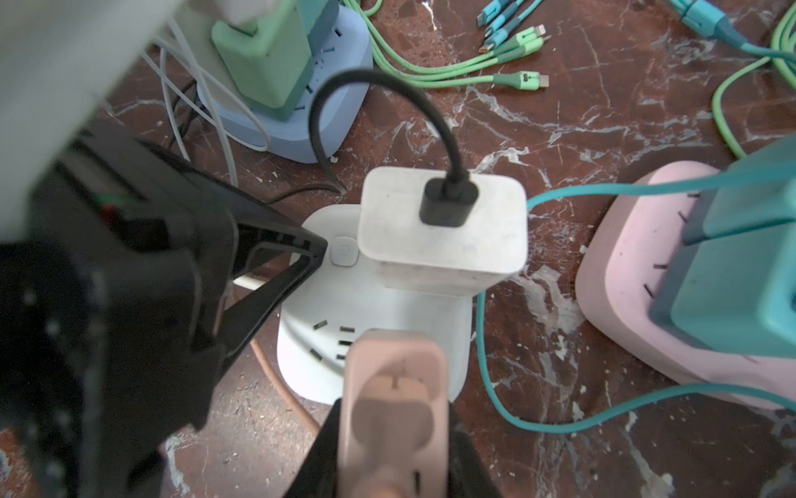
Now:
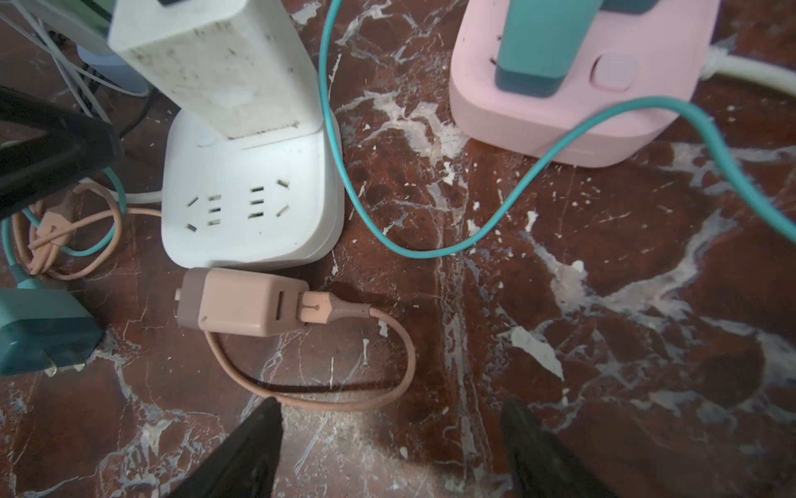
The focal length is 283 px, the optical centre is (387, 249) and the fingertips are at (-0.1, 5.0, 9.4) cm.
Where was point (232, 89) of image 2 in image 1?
[436, 281]
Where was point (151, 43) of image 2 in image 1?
[407, 263]
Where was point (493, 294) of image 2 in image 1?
[588, 484]
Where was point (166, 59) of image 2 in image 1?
[408, 268]
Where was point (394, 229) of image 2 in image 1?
[501, 387]
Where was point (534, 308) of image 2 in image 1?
out of view
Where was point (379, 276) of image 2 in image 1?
[480, 431]
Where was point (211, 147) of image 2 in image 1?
[349, 269]
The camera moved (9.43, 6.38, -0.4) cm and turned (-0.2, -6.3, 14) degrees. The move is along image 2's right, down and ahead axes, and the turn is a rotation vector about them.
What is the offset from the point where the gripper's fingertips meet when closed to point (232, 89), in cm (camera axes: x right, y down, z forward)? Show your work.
In image 1: (436, 281)
Lens distortion: small
With the camera's turn undone = (436, 281) rotated by (0.2, 6.3, -14) degrees = (475, 264)
Parallax in x = 475 - 232 = 243 px
Pixels from centre = 475 - 387 = 88 px
Depth = (focal length * move right - pixels from centre * move ahead) / parallax = (283 * 9.43 - 88 * (-0.4)) / 243 = (2668.69 - (-35.2)) / 243 = 2703.89 / 243 = 11.1 cm
Right of the camera ~ -6.1 cm
Down from the camera ~ -5.9 cm
Offset = (right, down, depth) - fingertips = (-6.1, -5.9, 11.1) - (-0.1, 5.0, 9.4) = (-6.0, -10.9, 1.7) cm
Between the fingers? no
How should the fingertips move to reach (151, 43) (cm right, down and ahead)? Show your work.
In image 1: (407, 263)
Lens distortion: small
With the camera's turn undone = (407, 263) rotated by (0.2, 6.3, -14) degrees = (441, 253)
Parallax in x = 441 - 151 = 290 px
Pixels from centre = 441 - 387 = 54 px
Depth = (focal length * move right - pixels from centre * move ahead) / parallax = (283 * 9.43 - 54 * (-0.4)) / 290 = (2668.69 - (-21.6)) / 290 = 2690.29 / 290 = 9.3 cm
Right of the camera ~ -7.8 cm
Down from the camera ~ -6.4 cm
Offset = (right, down, depth) - fingertips = (-7.8, -6.4, 9.3) - (-0.1, 5.0, 9.4) = (-7.7, -11.4, -0.1) cm
Between the fingers? no
